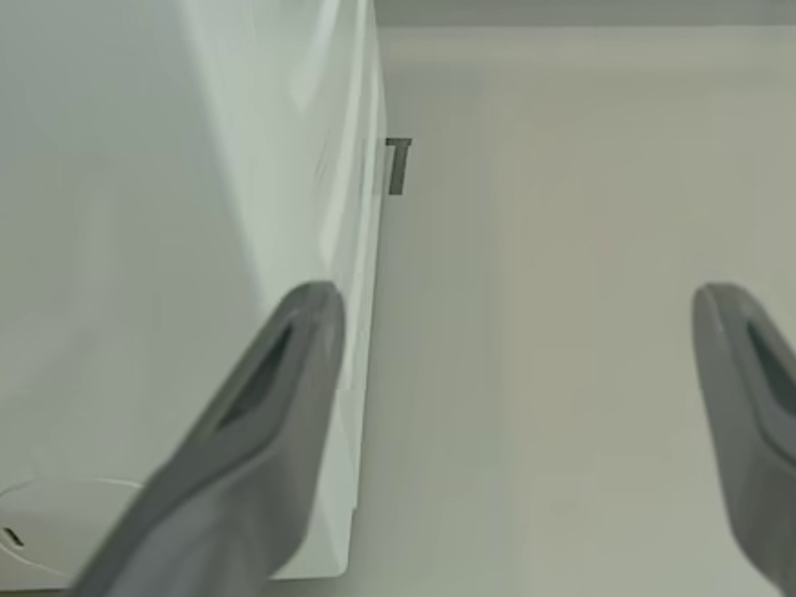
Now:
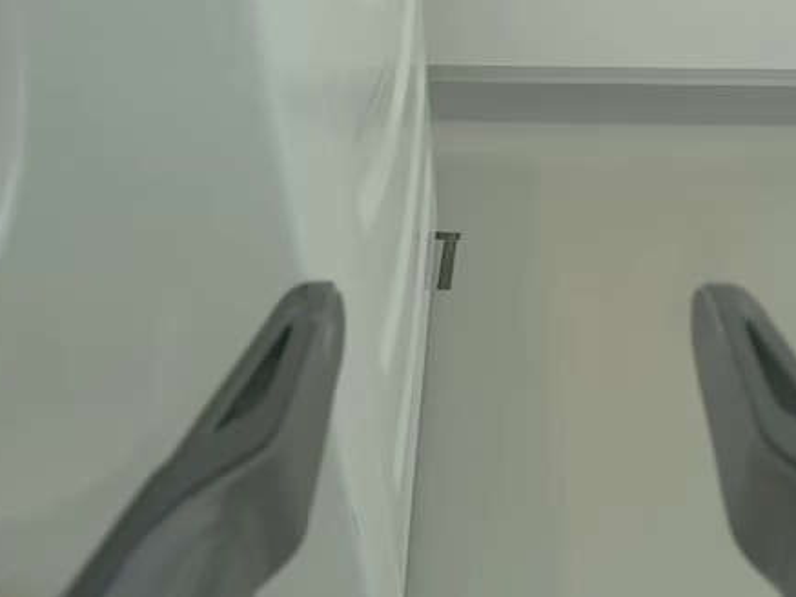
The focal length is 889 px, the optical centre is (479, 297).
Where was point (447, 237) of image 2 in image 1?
[397, 142]
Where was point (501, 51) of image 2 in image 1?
out of view
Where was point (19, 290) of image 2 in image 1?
out of view
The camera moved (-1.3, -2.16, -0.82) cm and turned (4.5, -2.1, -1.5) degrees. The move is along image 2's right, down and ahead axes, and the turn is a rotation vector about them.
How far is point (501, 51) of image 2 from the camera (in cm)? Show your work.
Match in image 1: out of view, so can't triangulate
Depth by eye ≈ 96.0 cm
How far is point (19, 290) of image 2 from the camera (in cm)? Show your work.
Match in image 1: out of view, so can't triangulate
Depth by eye ≈ 30.9 cm
